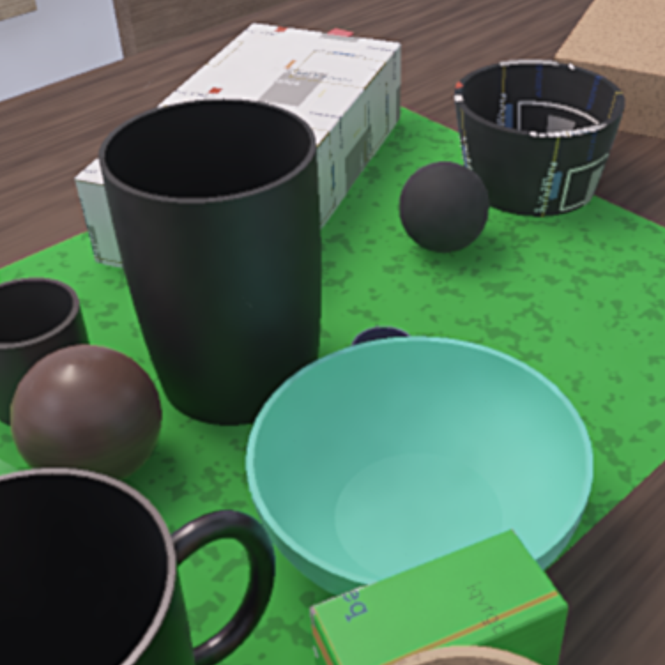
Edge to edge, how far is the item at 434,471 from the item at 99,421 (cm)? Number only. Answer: 5
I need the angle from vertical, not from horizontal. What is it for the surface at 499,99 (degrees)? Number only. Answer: 10
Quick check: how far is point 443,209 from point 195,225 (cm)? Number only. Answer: 20
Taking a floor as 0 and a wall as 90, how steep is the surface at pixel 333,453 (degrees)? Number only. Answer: 35
